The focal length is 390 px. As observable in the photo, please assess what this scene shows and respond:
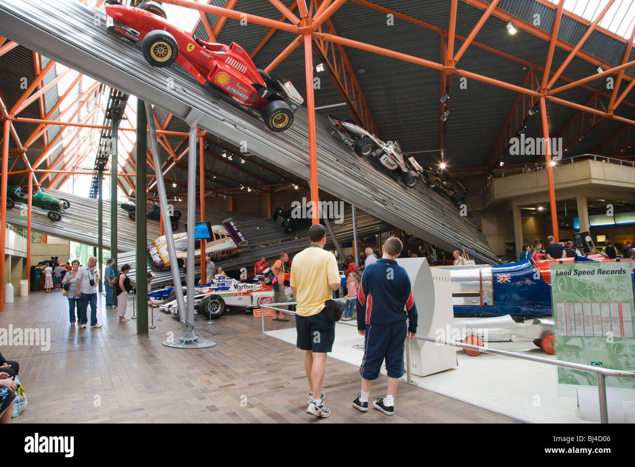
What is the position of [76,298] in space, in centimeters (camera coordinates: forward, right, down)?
(936, -573, 154)

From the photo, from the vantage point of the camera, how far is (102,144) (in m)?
18.2

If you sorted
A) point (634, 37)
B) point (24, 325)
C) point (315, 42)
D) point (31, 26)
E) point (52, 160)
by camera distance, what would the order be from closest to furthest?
point (31, 26) → point (24, 325) → point (315, 42) → point (634, 37) → point (52, 160)

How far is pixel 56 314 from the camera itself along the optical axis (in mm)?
12516

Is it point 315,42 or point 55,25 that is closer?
point 55,25

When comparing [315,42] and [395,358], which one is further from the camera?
[315,42]

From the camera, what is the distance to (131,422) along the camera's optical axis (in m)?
3.65

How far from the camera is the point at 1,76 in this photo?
50.3 feet

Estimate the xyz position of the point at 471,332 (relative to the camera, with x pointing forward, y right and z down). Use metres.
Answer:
(6.15, 2.41, 1.55)

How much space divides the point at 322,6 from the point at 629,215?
28.6 metres

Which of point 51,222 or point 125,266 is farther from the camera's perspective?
point 51,222

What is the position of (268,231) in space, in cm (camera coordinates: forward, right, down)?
(2161, -270, -12)

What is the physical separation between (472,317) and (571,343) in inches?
167

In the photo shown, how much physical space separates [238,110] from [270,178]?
2243 centimetres

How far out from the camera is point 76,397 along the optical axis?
4.47 m

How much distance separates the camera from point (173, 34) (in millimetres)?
9789

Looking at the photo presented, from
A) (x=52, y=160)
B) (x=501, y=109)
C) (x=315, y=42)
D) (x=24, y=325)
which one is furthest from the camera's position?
(x=52, y=160)

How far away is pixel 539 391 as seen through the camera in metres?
4.28

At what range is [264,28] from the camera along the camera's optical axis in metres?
14.3

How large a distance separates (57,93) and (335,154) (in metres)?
15.8

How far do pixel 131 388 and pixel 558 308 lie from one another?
4829mm

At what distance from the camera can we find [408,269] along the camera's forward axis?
5.17m
